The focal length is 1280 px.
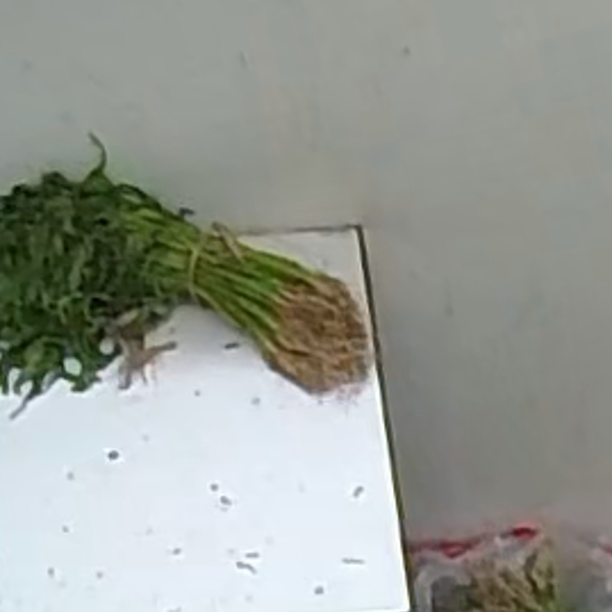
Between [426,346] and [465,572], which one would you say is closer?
[426,346]

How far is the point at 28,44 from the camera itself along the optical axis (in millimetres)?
752

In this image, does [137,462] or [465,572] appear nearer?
[137,462]

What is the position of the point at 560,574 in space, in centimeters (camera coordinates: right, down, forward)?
(24.0, 25.2, 119.6)

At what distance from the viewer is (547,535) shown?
4.056ft

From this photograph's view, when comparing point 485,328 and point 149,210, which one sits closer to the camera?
point 149,210

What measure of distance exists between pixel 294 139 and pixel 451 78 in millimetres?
110

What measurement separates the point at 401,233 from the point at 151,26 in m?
0.25

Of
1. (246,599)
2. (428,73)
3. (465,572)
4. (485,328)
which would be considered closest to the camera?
(246,599)

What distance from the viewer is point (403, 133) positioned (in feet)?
2.77

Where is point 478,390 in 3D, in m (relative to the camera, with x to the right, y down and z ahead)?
(0.144, 0.070, 1.062)

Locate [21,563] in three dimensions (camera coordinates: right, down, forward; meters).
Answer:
(-0.164, 0.148, 0.744)

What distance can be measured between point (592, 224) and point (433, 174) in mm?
130

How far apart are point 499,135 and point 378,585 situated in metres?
0.31

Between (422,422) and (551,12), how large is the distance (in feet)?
1.39

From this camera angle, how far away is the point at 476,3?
2.504 feet

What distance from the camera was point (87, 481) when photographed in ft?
2.56

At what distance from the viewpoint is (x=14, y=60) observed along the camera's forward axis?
2.495ft

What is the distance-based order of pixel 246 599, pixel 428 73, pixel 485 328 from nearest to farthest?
pixel 246 599 < pixel 428 73 < pixel 485 328

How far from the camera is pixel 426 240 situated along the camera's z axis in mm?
919

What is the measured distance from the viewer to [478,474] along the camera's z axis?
46.21 inches

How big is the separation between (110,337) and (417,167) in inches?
9.25

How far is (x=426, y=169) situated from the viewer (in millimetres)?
869
